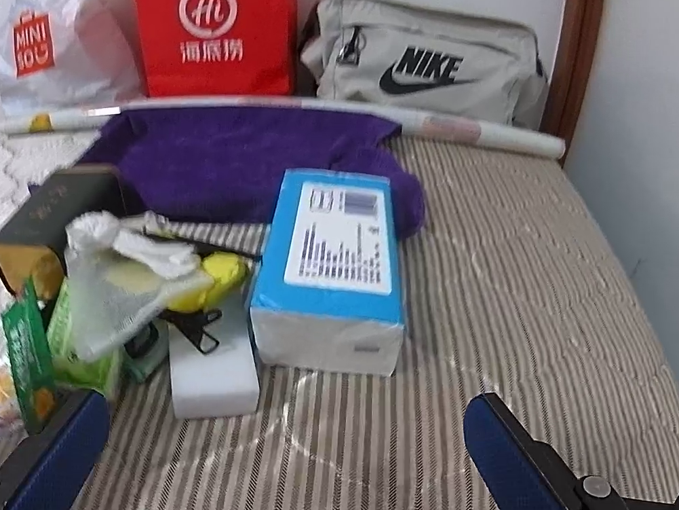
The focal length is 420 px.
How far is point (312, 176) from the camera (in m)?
0.333
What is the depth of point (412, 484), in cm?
21.2
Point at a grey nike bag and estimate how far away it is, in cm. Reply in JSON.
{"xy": [378, 48], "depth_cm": 50.2}
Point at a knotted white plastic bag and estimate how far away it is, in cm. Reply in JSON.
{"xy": [62, 48], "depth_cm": 48.0}
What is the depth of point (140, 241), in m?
0.249
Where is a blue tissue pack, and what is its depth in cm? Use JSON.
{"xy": [325, 305], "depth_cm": 23.2}
